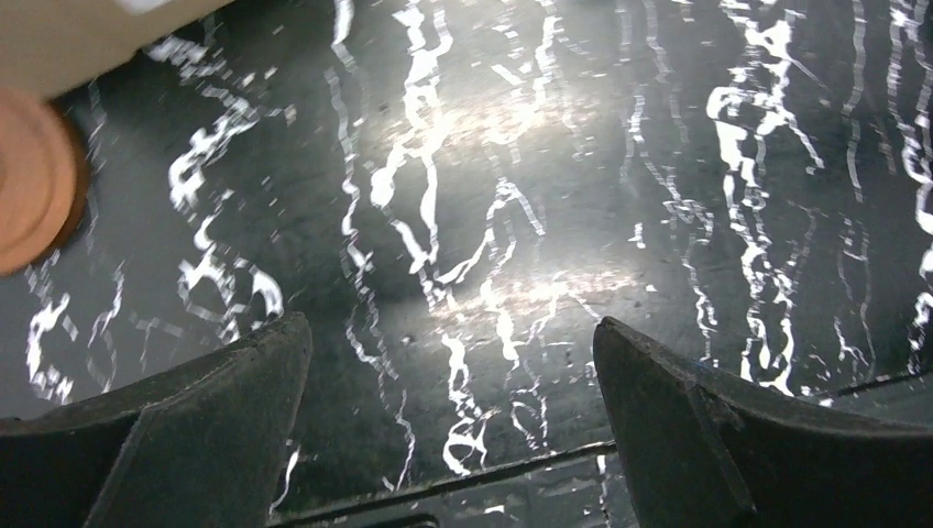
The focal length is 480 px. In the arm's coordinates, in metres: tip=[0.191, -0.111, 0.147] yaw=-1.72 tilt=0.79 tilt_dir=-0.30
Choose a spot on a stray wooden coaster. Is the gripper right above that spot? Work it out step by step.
Stray wooden coaster: pixel (43, 165)
Spot straight below the gripper: (419, 275)
Error right in the picture ≈ -0.190 m
Error up in the picture ≈ 0.059 m
Picture right, in the arm's axes = (cos(yaw), sin(yaw)) = (cos(-1.72), sin(-1.72)) = (-0.149, -0.989)
Picture up, in the arm's axes = (-sin(yaw), cos(yaw)) = (0.989, -0.149)
Move = error right × picture right + error up × picture up = -0.190 × (-0.149, -0.989) + 0.059 × (0.989, -0.149) = (0.087, 0.179) m
Target = tip + move = (0.191, -0.111) + (0.087, 0.179) = (0.278, 0.068) m
Distance to move = √(0.087² + 0.179²) = 0.199 m
Lined up (within 0.02 m)? 0.199 ≥ 0.02, so no
